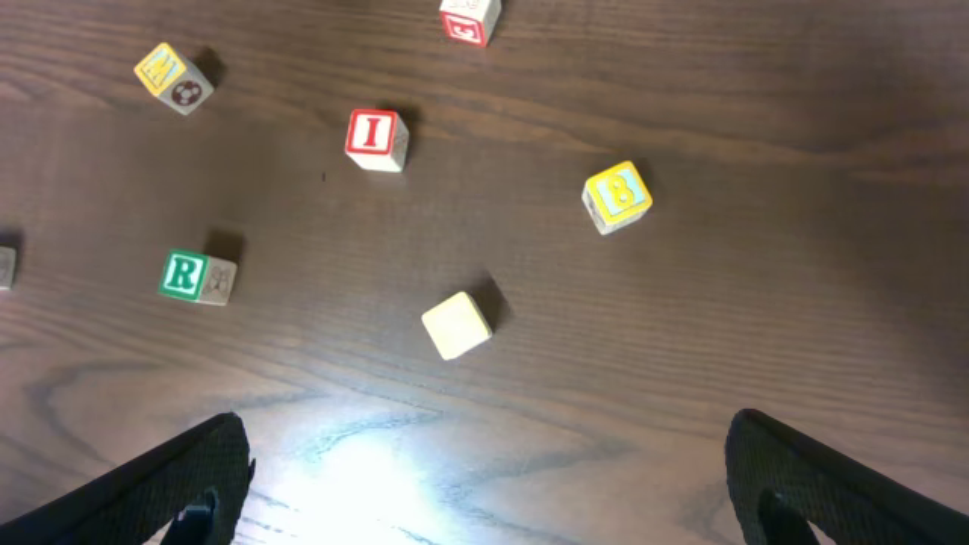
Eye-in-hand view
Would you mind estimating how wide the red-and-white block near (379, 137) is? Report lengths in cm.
Approx. 3.8 centimetres.
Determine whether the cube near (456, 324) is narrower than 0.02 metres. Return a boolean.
False
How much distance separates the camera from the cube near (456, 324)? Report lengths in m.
Approx. 0.284 metres.
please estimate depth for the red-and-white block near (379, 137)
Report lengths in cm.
Approx. 30.6 centimetres.
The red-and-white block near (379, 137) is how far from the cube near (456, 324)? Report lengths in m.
Approx. 0.127 metres.
